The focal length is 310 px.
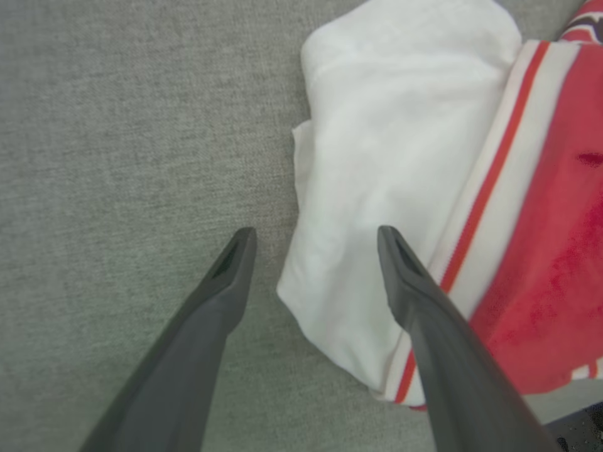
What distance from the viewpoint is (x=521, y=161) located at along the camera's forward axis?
0.101 meters

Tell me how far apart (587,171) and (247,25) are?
128 millimetres

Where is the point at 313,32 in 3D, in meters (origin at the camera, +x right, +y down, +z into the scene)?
(0.004, -0.069, 0.106)

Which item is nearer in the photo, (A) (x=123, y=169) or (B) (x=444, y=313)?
(B) (x=444, y=313)

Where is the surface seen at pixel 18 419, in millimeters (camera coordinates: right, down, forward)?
(-99, 68, 104)

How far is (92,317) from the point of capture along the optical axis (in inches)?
4.09

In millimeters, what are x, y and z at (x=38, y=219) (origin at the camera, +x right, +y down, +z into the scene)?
(-87, -2, 100)

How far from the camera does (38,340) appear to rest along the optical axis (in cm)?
10.2

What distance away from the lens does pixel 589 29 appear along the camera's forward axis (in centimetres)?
11.4

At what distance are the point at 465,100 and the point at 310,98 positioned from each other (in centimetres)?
5.9

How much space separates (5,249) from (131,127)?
5.8cm

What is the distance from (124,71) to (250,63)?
0.042m

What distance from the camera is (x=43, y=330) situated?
0.102 m

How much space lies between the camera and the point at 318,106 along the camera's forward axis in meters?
0.105

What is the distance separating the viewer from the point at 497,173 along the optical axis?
0.103 metres

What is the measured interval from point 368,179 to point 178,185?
0.067m

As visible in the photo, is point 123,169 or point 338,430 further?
point 338,430

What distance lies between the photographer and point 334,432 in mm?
123

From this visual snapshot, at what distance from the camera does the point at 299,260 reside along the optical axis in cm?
10.8

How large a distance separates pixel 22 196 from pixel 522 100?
173 mm

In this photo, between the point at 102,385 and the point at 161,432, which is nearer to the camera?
the point at 161,432
